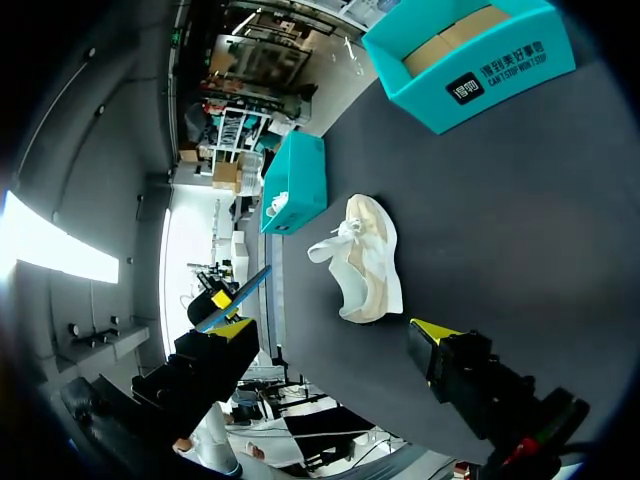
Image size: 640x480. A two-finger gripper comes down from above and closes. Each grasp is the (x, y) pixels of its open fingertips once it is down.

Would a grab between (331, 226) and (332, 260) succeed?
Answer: Yes

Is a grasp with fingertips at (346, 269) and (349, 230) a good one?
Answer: No

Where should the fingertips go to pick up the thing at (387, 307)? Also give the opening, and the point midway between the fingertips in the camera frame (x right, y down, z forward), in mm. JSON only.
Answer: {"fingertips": [[324, 265], [326, 231]], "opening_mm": 64, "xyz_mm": [-15, 4, 396]}

